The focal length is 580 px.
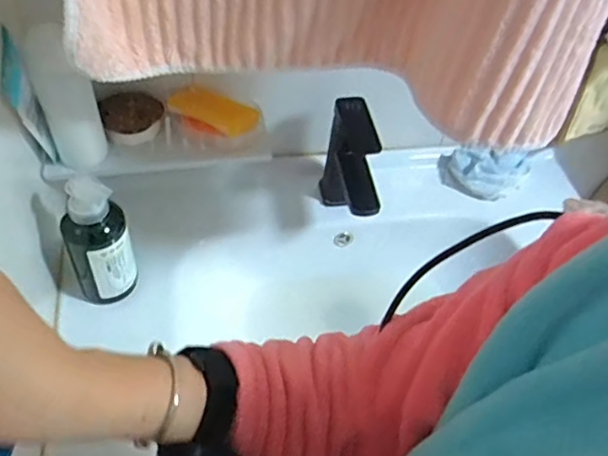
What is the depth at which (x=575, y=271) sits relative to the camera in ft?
0.80

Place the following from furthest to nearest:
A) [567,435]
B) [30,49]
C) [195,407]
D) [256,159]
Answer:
[256,159], [30,49], [195,407], [567,435]

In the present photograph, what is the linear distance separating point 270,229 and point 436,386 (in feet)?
1.92

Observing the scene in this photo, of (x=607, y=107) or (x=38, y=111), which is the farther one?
(x=607, y=107)

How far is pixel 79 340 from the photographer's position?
2.517ft

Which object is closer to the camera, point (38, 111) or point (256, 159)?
point (38, 111)

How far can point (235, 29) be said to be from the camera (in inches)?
19.96

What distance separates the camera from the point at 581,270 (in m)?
0.24

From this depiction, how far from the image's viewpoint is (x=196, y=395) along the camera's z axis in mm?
312

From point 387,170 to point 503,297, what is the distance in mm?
678

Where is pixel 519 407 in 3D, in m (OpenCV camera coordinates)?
(0.087, 0.073, 0.237)

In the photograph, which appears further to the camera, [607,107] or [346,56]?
[607,107]

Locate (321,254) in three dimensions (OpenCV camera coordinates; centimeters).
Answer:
(2.8, 4.1, 90.8)

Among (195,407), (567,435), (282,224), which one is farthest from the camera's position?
(282,224)

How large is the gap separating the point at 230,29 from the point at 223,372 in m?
0.32

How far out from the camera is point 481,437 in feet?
0.81

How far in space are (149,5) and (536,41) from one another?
31.8 centimetres

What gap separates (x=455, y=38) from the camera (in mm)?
507

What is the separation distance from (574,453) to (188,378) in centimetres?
19.3

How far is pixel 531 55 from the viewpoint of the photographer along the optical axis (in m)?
0.43

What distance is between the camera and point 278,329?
0.94 m

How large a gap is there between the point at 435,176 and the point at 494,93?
0.51 m

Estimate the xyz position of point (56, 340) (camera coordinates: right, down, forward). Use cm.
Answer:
(-12.1, 5.5, 28.4)
